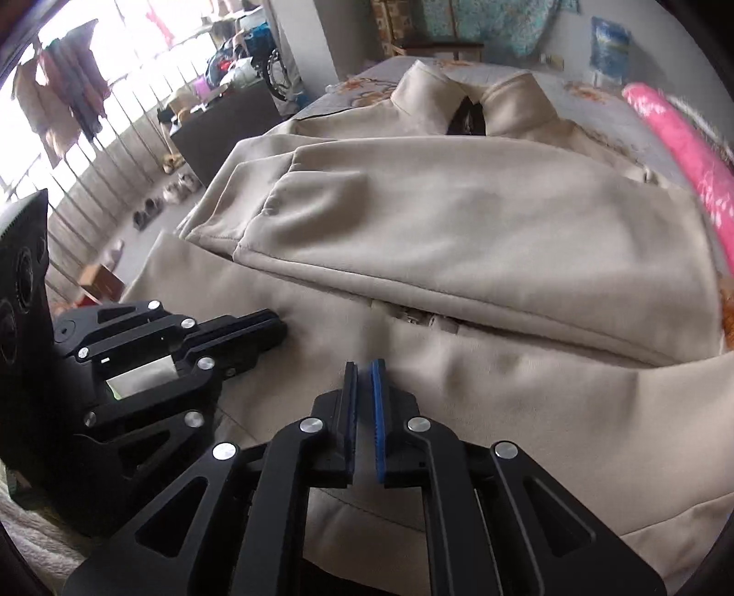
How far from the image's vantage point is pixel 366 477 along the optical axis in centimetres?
10.3

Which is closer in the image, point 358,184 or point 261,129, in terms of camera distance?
point 358,184

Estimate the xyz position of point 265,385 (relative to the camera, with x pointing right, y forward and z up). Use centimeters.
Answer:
(-4.9, 13.2, -4.1)

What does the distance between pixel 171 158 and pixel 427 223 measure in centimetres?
242.2

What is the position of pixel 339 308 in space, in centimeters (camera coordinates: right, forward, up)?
(-1.2, 14.3, -0.2)

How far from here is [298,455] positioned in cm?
6.4

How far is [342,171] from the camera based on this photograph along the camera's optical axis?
20.2cm

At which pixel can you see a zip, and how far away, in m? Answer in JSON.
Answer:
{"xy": [422, 318], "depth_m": 0.136}

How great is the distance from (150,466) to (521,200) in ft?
0.76

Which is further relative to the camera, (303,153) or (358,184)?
(303,153)

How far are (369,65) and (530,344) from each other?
1.94 meters

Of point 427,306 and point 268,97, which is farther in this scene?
point 268,97

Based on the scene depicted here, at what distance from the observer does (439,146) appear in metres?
0.19

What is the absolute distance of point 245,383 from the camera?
0.441ft

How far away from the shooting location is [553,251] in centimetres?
12.4

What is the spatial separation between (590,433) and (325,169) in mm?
243

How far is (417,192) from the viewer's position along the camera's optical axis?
0.17 m

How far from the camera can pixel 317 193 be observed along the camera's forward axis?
0.19 meters
